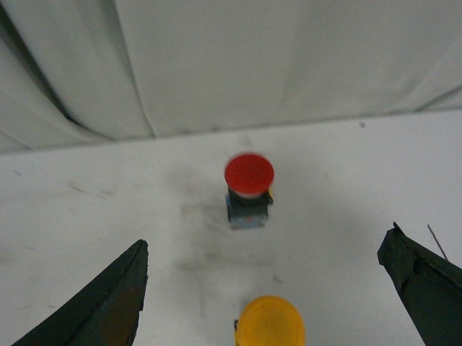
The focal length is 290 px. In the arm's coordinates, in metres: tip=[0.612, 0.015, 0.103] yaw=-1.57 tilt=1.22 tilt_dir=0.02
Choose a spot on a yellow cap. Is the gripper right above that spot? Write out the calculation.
Yellow cap: at (270, 321)
Going straight down, the gripper lands at: (249, 309)
Error right in the image ≈ 0.012 m
Error up in the image ≈ -0.006 m
Image right, in the arm's axes = (cos(yaw), sin(yaw)) = (cos(-1.57), sin(-1.57)) = (0.001, -1.000)
Image up, in the arm's axes = (-sin(yaw), cos(yaw)) = (1.000, 0.001)
Move = error right × image right + error up × image up = 0.012 × (0.001, -1.000) + (-0.006) × (1.000, 0.001) = (-0.006, -0.012) m
Target = tip + move = (0.612, 0.015) + (-0.006, -0.012) = (0.606, 0.003) m
Distance to move = √((-0.006)² + (-0.012)²) = 0.013 m
Lined up (within 0.02 m)? 0.013 < 0.02, so yes
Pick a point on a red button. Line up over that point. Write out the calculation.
Red button: at (249, 173)
Going straight down, the gripper lands at: (249, 309)
Error right in the image ≈ 0.003 m
Error up in the image ≈ 0.096 m
Image right, in the arm's axes = (cos(yaw), sin(yaw)) = (cos(-1.57), sin(-1.57)) = (0.001, -1.000)
Image up, in the arm's axes = (-sin(yaw), cos(yaw)) = (1.000, 0.001)
Move = error right × image right + error up × image up = 0.003 × (0.001, -1.000) + 0.096 × (1.000, 0.001) = (0.096, -0.003) m
Target = tip + move = (0.612, 0.015) + (0.096, -0.003) = (0.708, 0.012) m
Distance to move = √(0.096² + (-0.003)²) = 0.096 m
Lined up before the move (within 0.02 m)? 0.096 ≥ 0.02, so no
